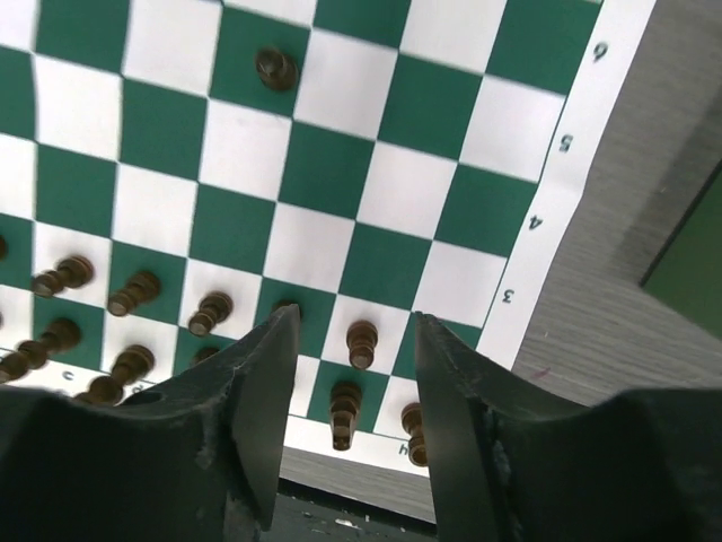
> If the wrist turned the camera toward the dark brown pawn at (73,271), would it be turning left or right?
left
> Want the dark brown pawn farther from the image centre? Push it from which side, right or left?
right
